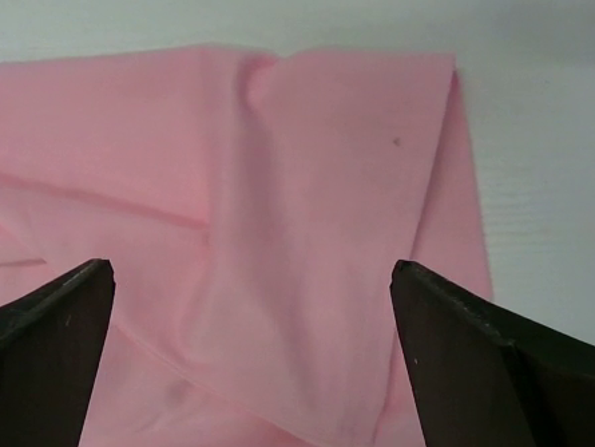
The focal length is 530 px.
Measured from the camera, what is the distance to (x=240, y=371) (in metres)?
0.274

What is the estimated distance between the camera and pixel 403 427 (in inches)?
10.82

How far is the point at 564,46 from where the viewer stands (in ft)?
0.922

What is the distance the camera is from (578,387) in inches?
2.59

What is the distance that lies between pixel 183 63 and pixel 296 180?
0.089 meters

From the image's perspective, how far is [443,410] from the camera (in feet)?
0.366

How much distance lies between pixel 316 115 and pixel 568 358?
0.213 metres

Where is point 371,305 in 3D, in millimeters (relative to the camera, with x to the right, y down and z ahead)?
(37, 42, 275)

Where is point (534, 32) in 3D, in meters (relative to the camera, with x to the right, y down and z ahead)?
(0.124, -0.100, 0.282)

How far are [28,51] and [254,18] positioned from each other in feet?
0.433

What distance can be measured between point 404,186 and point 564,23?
0.396 ft

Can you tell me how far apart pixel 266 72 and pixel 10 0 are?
159mm

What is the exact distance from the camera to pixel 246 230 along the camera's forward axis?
277 mm

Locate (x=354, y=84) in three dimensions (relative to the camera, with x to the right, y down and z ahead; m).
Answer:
(0.030, -0.072, 0.276)

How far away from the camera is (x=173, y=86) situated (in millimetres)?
280

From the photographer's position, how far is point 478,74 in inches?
11.06

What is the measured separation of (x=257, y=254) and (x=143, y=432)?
110 mm

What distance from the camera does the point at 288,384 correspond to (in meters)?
0.273
